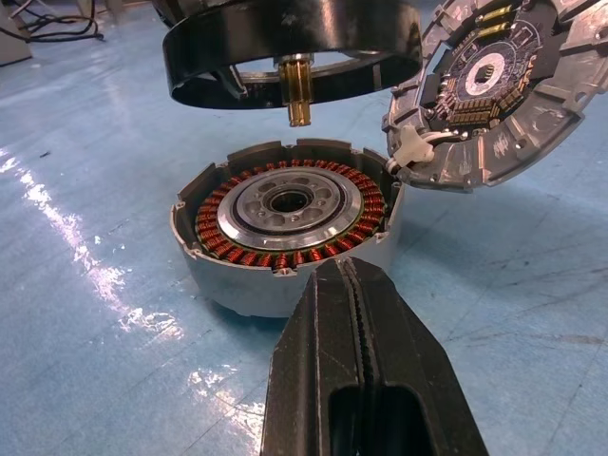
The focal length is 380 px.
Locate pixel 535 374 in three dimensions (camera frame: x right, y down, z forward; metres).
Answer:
(0.076, 0.047, 0.118)

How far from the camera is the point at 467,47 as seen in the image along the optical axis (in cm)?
14.9

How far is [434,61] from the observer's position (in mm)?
168

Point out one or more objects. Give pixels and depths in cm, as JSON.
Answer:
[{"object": "motor housing", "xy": [284, 205], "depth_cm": 16.7}]

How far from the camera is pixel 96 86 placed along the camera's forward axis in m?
0.445

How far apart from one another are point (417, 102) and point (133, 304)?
15.3cm

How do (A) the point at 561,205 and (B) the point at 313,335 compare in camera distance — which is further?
(A) the point at 561,205

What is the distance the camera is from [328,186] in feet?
0.540

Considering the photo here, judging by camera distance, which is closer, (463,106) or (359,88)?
(463,106)

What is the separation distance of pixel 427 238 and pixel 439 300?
3.6cm

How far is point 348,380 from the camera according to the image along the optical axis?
6.1 cm

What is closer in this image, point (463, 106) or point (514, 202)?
point (463, 106)

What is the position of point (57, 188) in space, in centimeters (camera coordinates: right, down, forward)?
(-16.8, -2.8, 26.2)

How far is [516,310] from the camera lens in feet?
0.449

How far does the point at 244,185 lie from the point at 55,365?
105 mm

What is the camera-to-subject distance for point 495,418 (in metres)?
0.111

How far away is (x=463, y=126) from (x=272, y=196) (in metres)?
0.081

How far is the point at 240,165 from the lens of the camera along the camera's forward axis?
188 mm
